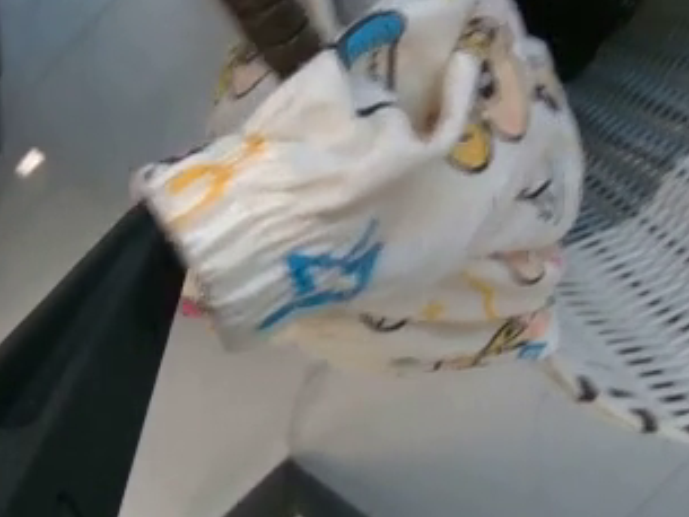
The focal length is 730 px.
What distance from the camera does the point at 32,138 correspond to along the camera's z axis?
616mm

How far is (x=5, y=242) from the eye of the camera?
64.9cm

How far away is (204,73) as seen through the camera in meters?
0.616

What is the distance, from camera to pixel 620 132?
1.498ft

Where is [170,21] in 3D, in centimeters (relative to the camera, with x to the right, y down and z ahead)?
(-13.9, -19.3, 59.7)

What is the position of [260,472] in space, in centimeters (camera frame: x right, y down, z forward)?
(-8.5, 22.6, 79.4)

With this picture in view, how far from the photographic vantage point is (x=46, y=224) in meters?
0.647

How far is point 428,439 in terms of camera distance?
0.816 meters

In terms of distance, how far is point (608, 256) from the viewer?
1.306 feet

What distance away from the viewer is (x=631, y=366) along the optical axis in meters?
0.318

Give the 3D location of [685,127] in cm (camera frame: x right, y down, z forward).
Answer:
(20.5, -7.9, 41.5)

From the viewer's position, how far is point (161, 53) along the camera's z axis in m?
0.605
